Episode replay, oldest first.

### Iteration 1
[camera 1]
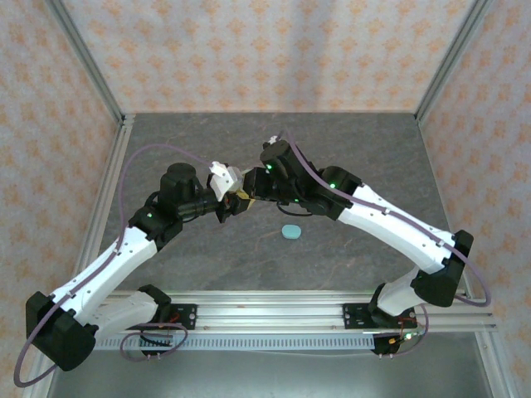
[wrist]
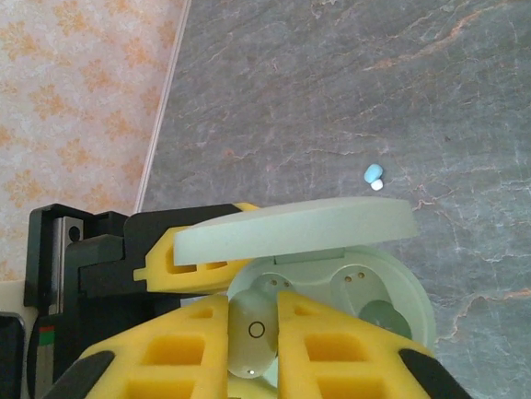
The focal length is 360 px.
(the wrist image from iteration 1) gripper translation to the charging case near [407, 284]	Right by 4 centimetres / up by 1 centimetre / forward by 0 centimetres.

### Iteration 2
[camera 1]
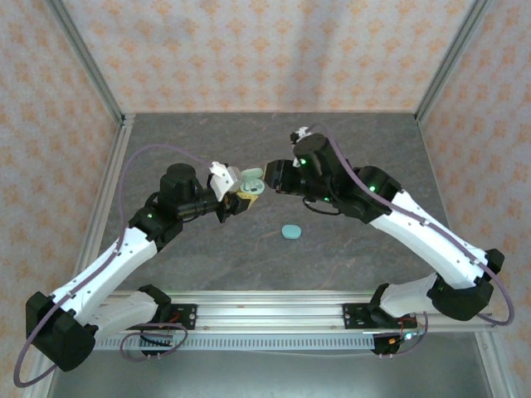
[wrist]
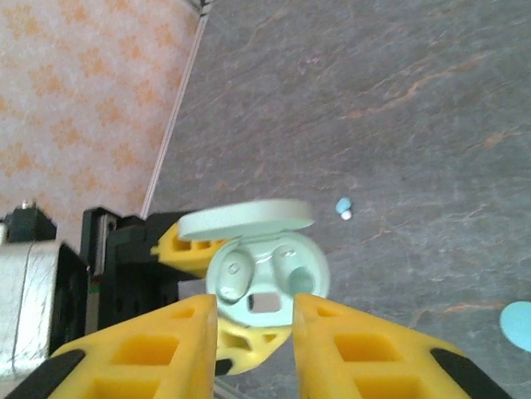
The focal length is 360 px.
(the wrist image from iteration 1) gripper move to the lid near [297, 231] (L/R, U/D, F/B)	Right by 1 centimetre / up by 3 centimetres / back by 1 centimetre.
